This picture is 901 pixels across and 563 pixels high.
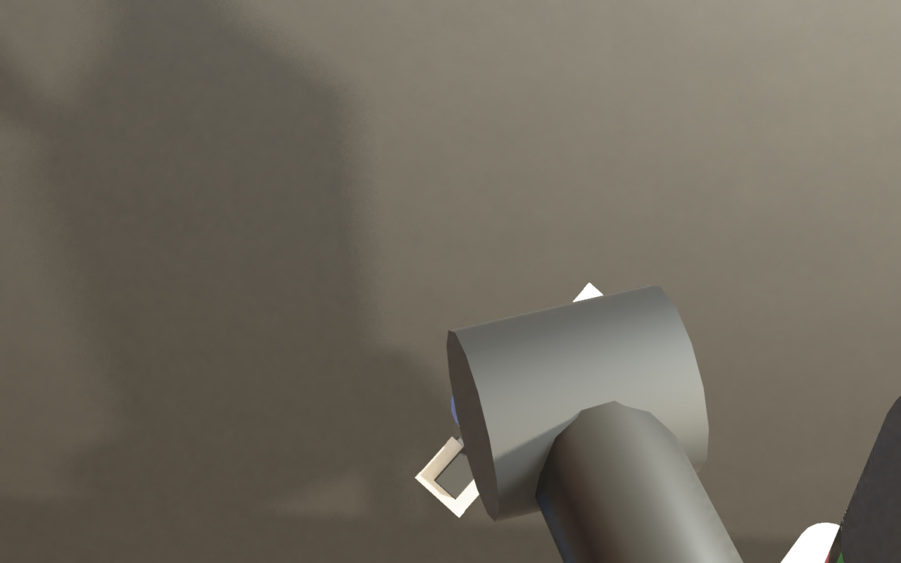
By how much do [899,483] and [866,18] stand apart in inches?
18.94

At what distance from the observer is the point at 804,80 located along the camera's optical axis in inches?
40.72

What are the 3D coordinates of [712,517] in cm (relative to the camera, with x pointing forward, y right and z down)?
(41.9, 7.2, 6.5)

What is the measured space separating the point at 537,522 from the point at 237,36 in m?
0.723

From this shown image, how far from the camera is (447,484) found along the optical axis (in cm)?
64.1

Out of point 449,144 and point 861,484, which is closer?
point 861,484

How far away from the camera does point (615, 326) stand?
44.5 cm

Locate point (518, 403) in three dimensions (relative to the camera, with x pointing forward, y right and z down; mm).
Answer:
(433, 19, 35)

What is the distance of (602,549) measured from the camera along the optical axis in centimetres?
41.1

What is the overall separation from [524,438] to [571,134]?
0.681m

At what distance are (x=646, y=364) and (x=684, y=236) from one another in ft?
2.469

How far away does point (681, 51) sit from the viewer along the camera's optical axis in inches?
40.16

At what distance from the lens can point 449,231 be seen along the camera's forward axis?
1.194 m

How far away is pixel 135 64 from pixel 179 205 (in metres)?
0.155

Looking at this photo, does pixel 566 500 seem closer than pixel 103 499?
Yes

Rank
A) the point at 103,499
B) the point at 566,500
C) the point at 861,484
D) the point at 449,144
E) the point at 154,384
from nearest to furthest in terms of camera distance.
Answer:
1. the point at 566,500
2. the point at 861,484
3. the point at 449,144
4. the point at 154,384
5. the point at 103,499

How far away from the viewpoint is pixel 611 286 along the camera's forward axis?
123.8cm

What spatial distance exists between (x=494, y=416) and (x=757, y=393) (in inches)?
37.73

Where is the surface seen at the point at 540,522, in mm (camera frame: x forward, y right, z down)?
(1577, 94, 250)

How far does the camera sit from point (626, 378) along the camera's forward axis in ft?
1.436

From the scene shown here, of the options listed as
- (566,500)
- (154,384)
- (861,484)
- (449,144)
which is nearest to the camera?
(566,500)

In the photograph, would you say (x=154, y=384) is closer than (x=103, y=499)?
Yes

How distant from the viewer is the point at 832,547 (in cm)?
68.4
